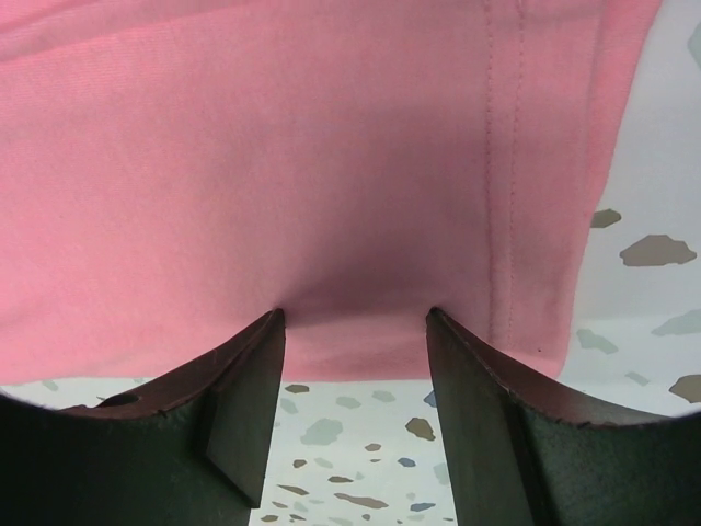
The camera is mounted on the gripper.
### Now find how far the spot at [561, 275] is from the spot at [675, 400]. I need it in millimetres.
87 mm

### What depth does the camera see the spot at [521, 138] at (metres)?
0.108 m

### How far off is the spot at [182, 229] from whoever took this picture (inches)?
5.3 in

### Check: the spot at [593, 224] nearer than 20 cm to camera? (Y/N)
Y

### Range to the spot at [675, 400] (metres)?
0.168 m

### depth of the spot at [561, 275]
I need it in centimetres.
13.3 cm

